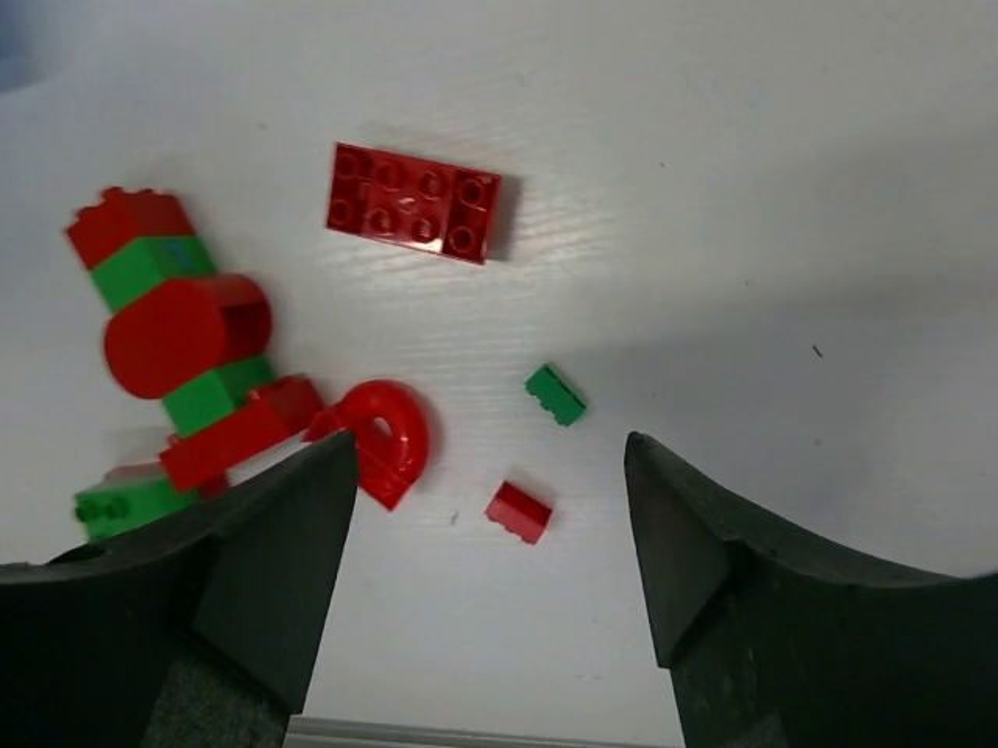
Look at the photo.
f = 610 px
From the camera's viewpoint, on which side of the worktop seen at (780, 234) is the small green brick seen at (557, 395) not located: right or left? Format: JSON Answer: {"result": "right"}
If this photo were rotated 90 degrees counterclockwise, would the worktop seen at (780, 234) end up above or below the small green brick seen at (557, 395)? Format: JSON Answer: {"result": "above"}
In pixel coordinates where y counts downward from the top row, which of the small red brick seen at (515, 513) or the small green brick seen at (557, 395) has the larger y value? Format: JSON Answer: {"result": "the small red brick"}
